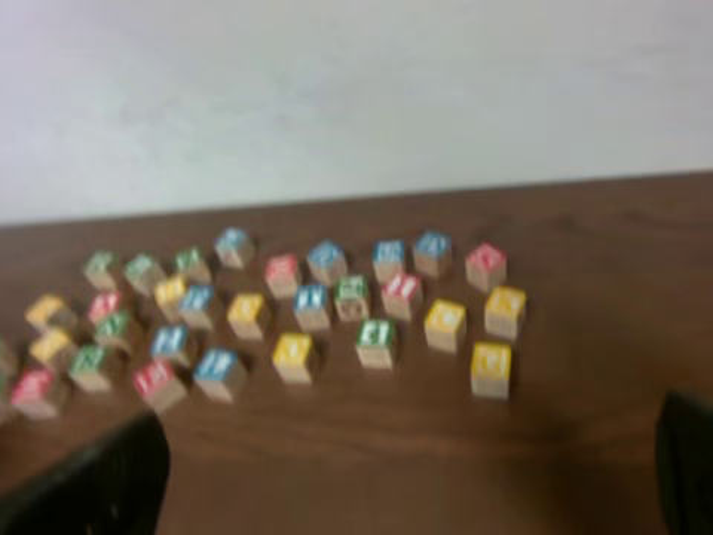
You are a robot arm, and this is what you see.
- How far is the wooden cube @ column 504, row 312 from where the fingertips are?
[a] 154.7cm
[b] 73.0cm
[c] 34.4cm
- [c]
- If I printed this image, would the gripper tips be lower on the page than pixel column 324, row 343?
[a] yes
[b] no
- [a]
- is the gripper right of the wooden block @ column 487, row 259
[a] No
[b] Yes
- [a]
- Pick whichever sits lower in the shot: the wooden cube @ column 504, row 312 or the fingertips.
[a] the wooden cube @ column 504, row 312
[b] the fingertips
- [b]
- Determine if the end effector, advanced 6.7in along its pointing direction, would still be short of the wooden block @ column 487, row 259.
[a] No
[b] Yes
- [b]
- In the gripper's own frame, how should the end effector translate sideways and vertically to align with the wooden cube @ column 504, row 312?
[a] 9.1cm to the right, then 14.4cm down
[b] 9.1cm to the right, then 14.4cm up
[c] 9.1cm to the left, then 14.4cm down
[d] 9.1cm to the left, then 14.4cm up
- [a]
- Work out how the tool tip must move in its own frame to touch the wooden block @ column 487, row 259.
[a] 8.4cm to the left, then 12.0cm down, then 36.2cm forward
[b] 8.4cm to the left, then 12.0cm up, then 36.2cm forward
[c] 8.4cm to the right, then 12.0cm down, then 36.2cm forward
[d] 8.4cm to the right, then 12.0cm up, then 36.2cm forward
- [c]
